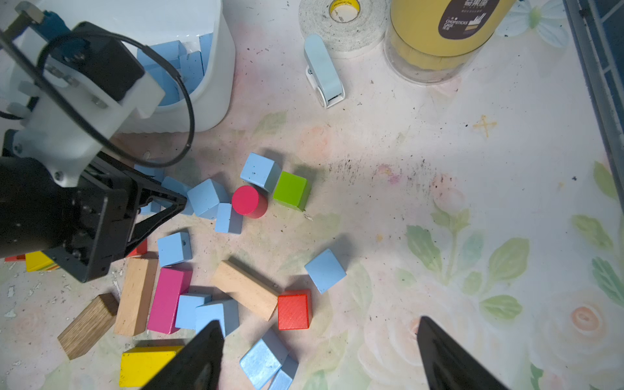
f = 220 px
Operator: Figure out whether the red cylinder near 250,203 lies left or right of the hand.
Robot: I'm going with left.
Operator: Looking at the image, does the red cube near 293,301 sit to the right of the end effector?
Robot: No.
Operator: The bare-wood block near 94,321 right of the gripper?
Robot: No.
Operator: How far left or right of the fingertips is the blue cube near 326,271?
Robot: My estimate is 0.9 cm right.
Operator: Is the gripper going to be short of the red cube near 293,301 even after moving 20 cm in the direction it points?
Robot: No.
